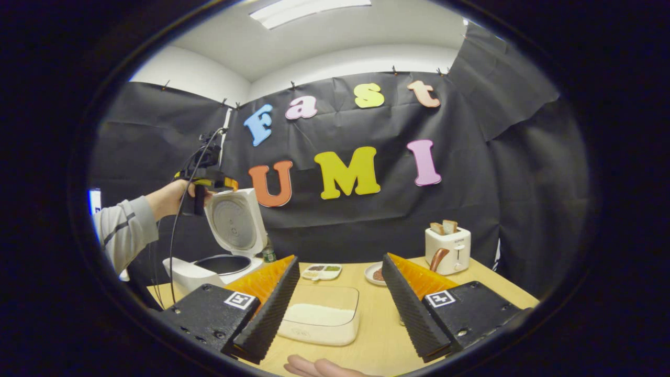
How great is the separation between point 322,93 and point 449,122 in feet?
2.96

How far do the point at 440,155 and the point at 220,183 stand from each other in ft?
3.54

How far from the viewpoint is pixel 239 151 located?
107.1 centimetres

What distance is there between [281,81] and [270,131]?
116.5 centimetres

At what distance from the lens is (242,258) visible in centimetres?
45.1

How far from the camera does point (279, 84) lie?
61.13 inches

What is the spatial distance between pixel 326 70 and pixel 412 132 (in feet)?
4.10

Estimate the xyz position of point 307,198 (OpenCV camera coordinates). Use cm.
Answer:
(-17.5, 5.1, 99.2)

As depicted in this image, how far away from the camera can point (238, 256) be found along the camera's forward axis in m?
0.46

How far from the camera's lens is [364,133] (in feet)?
3.09

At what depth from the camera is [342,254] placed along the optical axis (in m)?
0.94

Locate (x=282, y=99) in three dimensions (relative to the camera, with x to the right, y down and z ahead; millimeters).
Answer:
(-420, -805, 1071)

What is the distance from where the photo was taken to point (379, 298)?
394mm

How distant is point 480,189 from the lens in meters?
0.76

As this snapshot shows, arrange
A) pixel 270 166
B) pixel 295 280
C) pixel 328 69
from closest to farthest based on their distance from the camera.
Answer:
1. pixel 295 280
2. pixel 270 166
3. pixel 328 69

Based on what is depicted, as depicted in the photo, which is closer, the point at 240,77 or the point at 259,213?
the point at 259,213

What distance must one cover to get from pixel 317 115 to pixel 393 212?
840 millimetres

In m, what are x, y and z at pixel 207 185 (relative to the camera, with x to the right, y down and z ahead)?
(-0.335, -0.018, 0.339)

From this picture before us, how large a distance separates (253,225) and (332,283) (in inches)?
14.54

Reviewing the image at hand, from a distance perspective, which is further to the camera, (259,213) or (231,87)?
(231,87)

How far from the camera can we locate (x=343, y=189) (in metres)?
0.97

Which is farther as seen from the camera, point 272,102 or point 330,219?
point 272,102

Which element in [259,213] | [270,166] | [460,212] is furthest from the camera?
[270,166]
